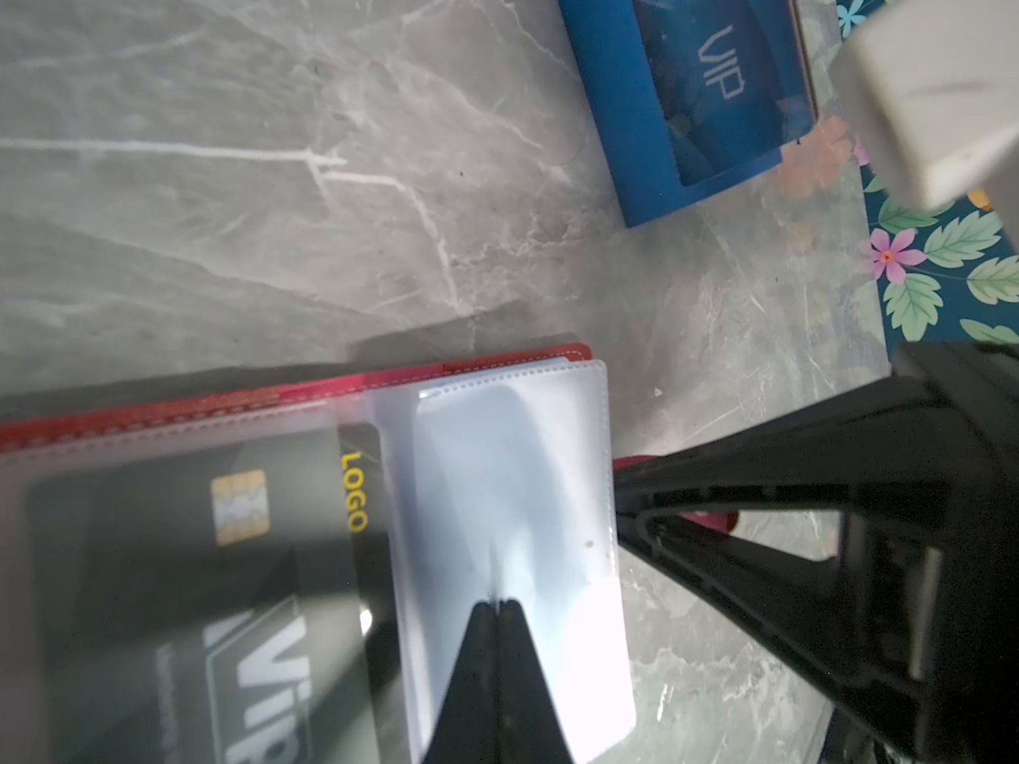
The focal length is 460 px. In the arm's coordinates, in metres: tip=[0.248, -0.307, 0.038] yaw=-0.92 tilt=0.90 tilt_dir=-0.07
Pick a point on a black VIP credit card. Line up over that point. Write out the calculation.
Black VIP credit card: pixel (192, 554)
Spot straight below the gripper: (462, 612)
Error right in the picture ≈ -0.052 m
Error up in the picture ≈ 0.019 m
Picture right, in the arm's axes = (cos(yaw), sin(yaw)) = (cos(-0.92), sin(-0.92)) = (0.606, -0.796)
Picture up, in the arm's axes = (-sin(yaw), cos(yaw)) = (0.796, 0.606)
Move = error right × picture right + error up × picture up = -0.052 × (0.606, -0.796) + 0.019 × (0.796, 0.606) = (-0.016, 0.053) m
Goal = tip + move = (0.248, -0.307) + (-0.016, 0.053) = (0.232, -0.254) m
Distance to move = √((-0.016)² + 0.053²) = 0.055 m
Lined up to begin with (within 0.02 m)? 0.055 ≥ 0.02, so no
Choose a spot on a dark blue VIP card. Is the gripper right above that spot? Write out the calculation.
Dark blue VIP card: pixel (714, 74)
Spot straight below the gripper: (462, 612)
Error right in the picture ≈ 0.088 m
Error up in the picture ≈ 0.158 m
Picture right, in the arm's axes = (cos(yaw), sin(yaw)) = (cos(-0.92), sin(-0.92)) = (0.606, -0.796)
Picture up, in the arm's axes = (-sin(yaw), cos(yaw)) = (0.796, 0.606)
Move = error right × picture right + error up × picture up = 0.088 × (0.606, -0.796) + 0.158 × (0.796, 0.606) = (0.179, 0.026) m
Goal = tip + move = (0.248, -0.307) + (0.179, 0.026) = (0.427, -0.281) m
Distance to move = √(0.179² + 0.026²) = 0.181 m
Lined up (within 0.02 m)? 0.181 ≥ 0.02, so no
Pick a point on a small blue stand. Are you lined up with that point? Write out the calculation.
Small blue stand: pixel (616, 96)
Spot straight below the gripper: (462, 612)
Error right in the picture ≈ 0.067 m
Error up in the picture ≈ 0.156 m
Picture right, in the arm's axes = (cos(yaw), sin(yaw)) = (cos(-0.92), sin(-0.92)) = (0.606, -0.796)
Picture up, in the arm's axes = (-sin(yaw), cos(yaw)) = (0.796, 0.606)
Move = error right × picture right + error up × picture up = 0.067 × (0.606, -0.796) + 0.156 × (0.796, 0.606) = (0.165, 0.041) m
Goal = tip + move = (0.248, -0.307) + (0.165, 0.041) = (0.413, -0.266) m
Distance to move = √(0.165² + 0.041²) = 0.170 m
Lined up (within 0.02 m)? 0.170 ≥ 0.02, so no
